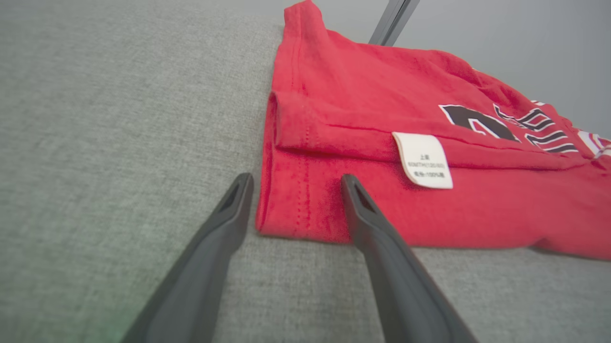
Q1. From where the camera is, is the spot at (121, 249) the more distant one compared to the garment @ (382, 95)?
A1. no

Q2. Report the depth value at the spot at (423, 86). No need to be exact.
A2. ~21cm

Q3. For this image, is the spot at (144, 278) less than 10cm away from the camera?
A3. yes

